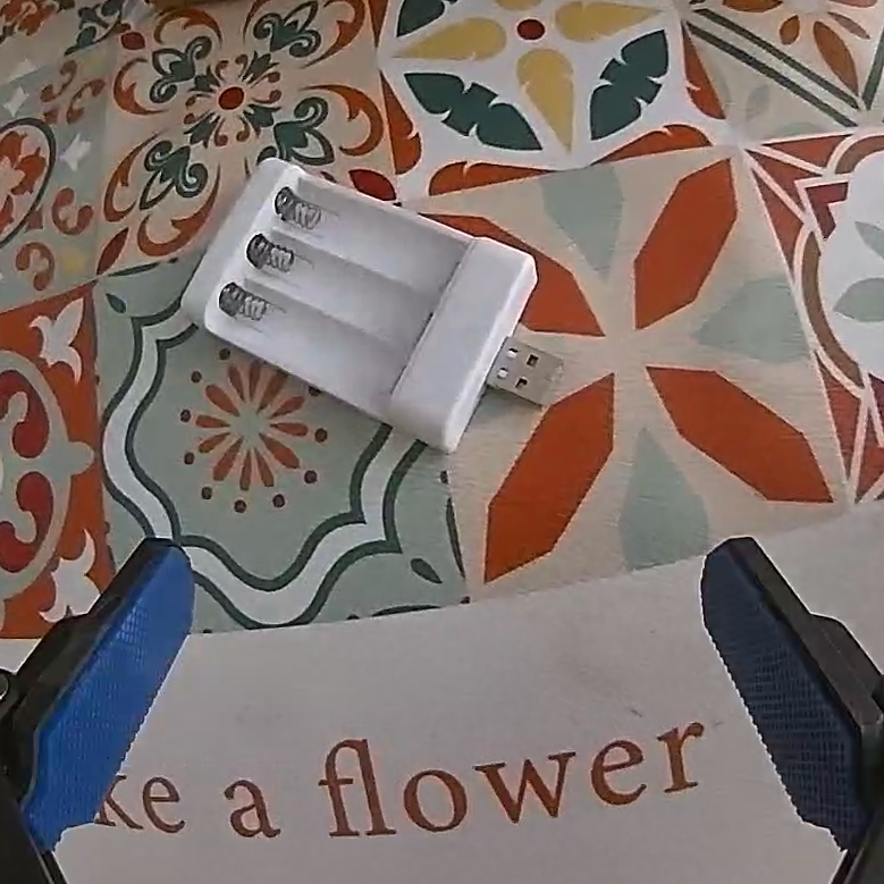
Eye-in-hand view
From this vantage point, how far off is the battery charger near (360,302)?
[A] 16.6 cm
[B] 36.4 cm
A
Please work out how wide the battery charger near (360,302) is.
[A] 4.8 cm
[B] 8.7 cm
A
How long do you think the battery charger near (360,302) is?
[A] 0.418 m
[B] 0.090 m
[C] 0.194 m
B
